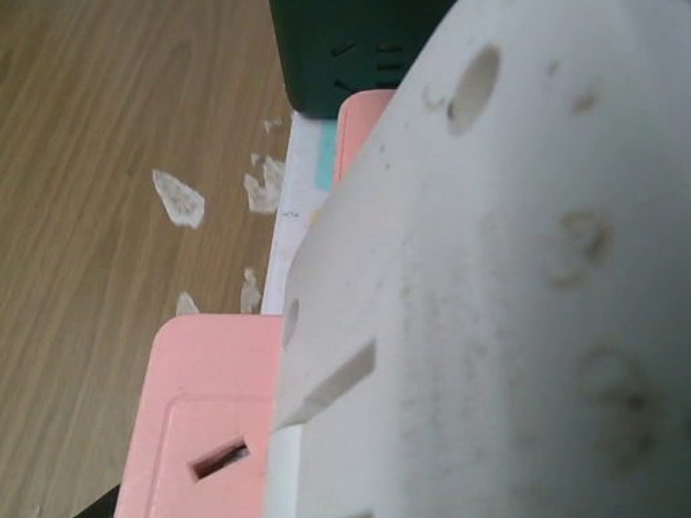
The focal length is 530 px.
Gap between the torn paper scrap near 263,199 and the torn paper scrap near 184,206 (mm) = 16mm
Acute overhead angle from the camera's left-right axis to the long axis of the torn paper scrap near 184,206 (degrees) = 47°
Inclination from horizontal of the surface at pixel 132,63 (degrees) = 0°
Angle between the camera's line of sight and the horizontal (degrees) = 55°
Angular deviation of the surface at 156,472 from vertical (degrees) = 87°
